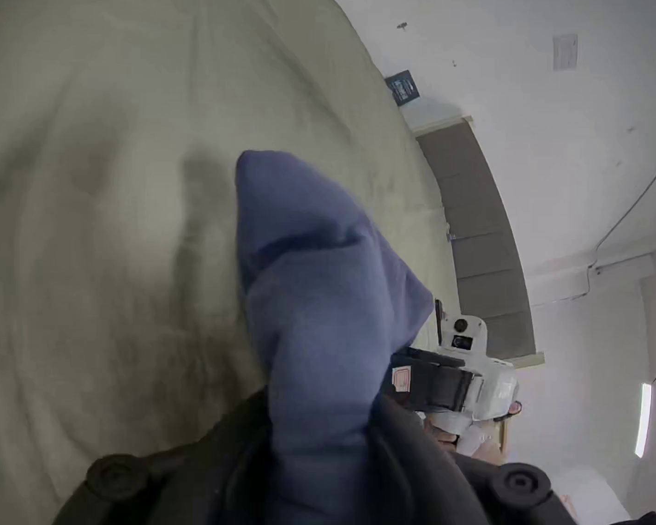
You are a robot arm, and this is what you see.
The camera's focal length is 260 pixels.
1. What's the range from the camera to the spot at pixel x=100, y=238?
~61 millimeters
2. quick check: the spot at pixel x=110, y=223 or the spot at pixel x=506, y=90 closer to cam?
the spot at pixel x=110, y=223
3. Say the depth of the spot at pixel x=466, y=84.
~960 millimeters
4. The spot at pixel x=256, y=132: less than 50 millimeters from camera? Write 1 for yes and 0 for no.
0
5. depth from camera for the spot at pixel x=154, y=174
~80 millimeters
